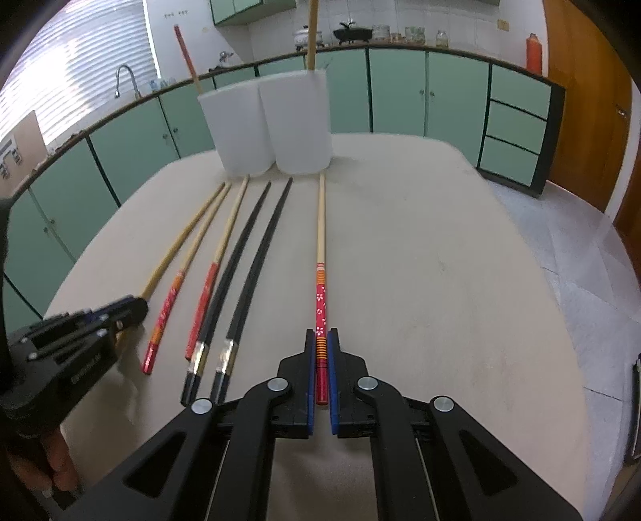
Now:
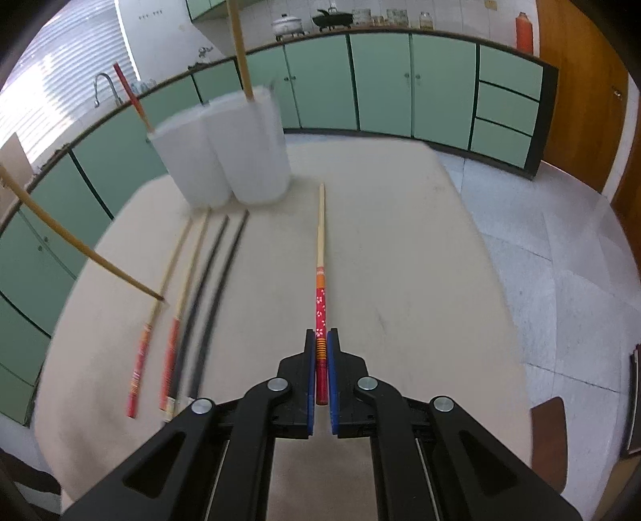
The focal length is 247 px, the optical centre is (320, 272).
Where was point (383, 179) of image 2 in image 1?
[418, 163]
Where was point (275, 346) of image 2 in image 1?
[335, 284]
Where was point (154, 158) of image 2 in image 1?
[169, 150]
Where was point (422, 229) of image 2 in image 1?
[459, 200]
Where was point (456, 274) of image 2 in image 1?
[494, 235]
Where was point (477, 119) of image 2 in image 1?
[487, 137]
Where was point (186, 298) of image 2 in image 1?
[226, 246]
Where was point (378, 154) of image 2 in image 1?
[409, 146]
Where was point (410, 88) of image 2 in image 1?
[424, 104]
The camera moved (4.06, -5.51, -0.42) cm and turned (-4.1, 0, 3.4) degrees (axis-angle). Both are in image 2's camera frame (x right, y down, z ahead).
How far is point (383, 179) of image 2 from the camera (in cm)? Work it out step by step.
Match in image 1: (418, 163)
Lens distortion: too large to triangulate
Depth by eye ≈ 26.5 cm
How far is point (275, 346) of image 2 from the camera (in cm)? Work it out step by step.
Match in image 1: (335, 284)
Lens distortion: small
With the camera's turn undone = (335, 284) rotated by (4.1, 0, -3.4) degrees = (335, 265)
Shift in y = 265 − 346 = -81 px
Pixels from centre = 265 − 272 = -7 px
Depth = (focal length × move down − pixels from centre × move ahead) ÷ shift = (247 × (-5.51) − (-7) × (-0.42)) ÷ (-81) = (-1360.97 − 2.94) ÷ (-81) = -1363.91 ÷ (-81) = 16.8 cm
